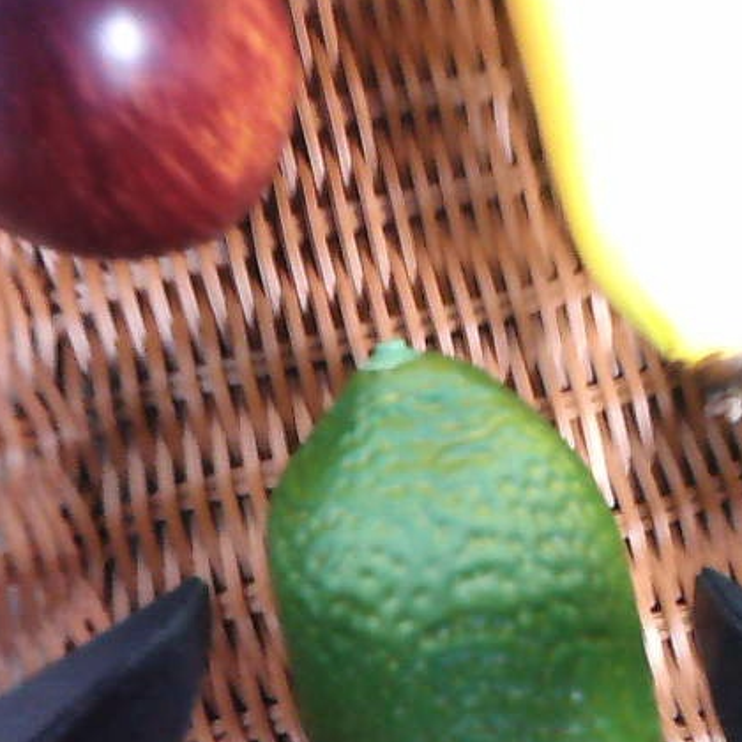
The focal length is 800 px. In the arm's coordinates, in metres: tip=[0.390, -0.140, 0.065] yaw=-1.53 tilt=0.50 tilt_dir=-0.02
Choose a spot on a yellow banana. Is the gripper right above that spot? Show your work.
Yellow banana: at (656, 76)
Going straight down, the gripper lands at: (461, 596)
Offset right in the image ≈ 0.031 m
Offset up in the image ≈ 0.079 m
Image right, in the arm's axes = (cos(yaw), sin(yaw)) = (cos(-1.53), sin(-1.53)) = (0.041, -0.999)
Image up, in the arm's axes = (-sin(yaw), cos(yaw)) = (0.999, 0.041)
Move = offset right × image right + offset up × image up = 0.031 × (0.041, -0.999) + 0.079 × (0.999, 0.041) = (0.080, -0.028) m
Goal = tip + move = (0.390, -0.140) + (0.080, -0.028) = (0.470, -0.168) m
Length of the move = √(0.080² + (-0.028)²) = 0.085 m
Lined up (within 0.02 m)? 0.085 ≥ 0.02, so no
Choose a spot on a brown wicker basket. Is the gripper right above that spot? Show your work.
Brown wicker basket: at (94, 421)
Going straight down, the gripper lands at: (461, 596)
Offset right in the image ≈ -0.069 m
Offset up in the image ≈ 0.031 m
Image right, in the arm's axes = (cos(yaw), sin(yaw)) = (cos(-1.53), sin(-1.53)) = (0.041, -0.999)
Image up, in the arm's axes = (-sin(yaw), cos(yaw)) = (0.999, 0.041)
Move = offset right × image right + offset up × image up = -0.069 × (0.041, -0.999) + 0.031 × (0.999, 0.041) = (0.028, 0.070) m
Goal = tip + move = (0.390, -0.140) + (0.028, 0.070) = (0.418, -0.070) m
Length of the move = √(0.028² + 0.070²) = 0.075 m
Lined up (within 0.02 m)? 0.075 ≥ 0.02, so no
